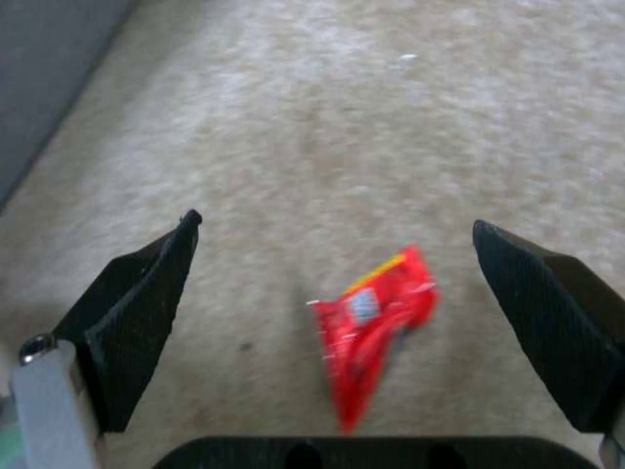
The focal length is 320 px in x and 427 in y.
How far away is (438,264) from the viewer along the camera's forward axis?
18.4 centimetres

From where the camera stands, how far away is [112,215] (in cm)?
23.5

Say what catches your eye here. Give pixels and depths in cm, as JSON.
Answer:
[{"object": "small red wrapper", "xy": [374, 326], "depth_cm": 16.7}]

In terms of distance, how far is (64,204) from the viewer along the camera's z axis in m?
0.245

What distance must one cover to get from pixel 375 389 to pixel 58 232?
244 mm

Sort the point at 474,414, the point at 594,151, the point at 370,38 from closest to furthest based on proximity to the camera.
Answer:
the point at 474,414
the point at 594,151
the point at 370,38

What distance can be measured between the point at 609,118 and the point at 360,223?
0.164 meters

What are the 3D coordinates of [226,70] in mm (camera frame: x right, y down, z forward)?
(-73, -104, 267)

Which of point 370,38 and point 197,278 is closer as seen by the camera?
point 197,278

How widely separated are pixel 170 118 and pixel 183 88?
0.024 metres

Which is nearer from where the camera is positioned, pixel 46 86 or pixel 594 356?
pixel 594 356

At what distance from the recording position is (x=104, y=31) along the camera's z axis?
295 millimetres

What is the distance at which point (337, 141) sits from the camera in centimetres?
22.5

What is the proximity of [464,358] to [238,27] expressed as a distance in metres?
0.265

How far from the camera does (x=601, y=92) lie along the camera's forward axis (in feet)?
0.667

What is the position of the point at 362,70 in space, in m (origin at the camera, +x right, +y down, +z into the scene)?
(0.037, -0.095, 0.243)

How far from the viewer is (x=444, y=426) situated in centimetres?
15.7

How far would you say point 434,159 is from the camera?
0.680 ft
